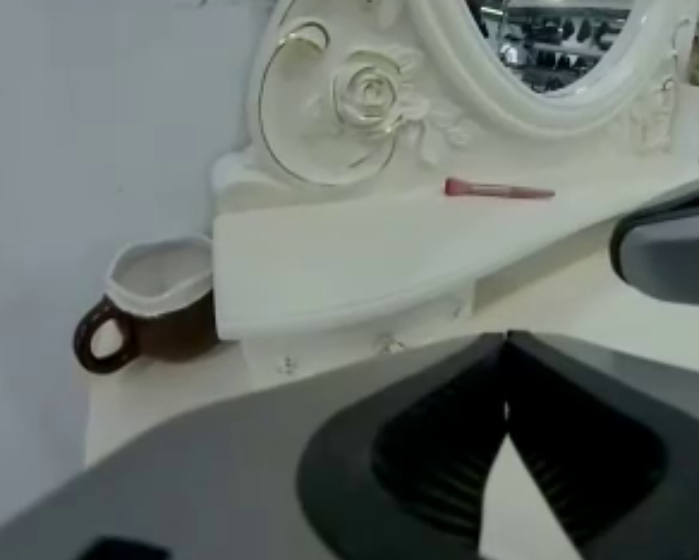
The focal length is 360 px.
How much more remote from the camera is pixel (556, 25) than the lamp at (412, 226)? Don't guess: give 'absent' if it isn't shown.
absent
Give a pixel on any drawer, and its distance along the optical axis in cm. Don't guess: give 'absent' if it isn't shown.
(348, 317), 21.9 cm
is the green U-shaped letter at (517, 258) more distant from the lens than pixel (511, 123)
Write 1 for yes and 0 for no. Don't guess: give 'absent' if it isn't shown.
absent
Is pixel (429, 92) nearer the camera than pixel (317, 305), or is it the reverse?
pixel (317, 305)
